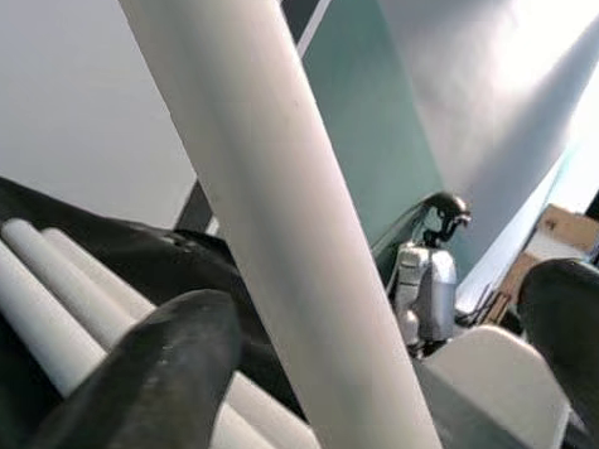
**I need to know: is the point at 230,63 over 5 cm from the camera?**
yes

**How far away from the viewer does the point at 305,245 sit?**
4 in, roughly.

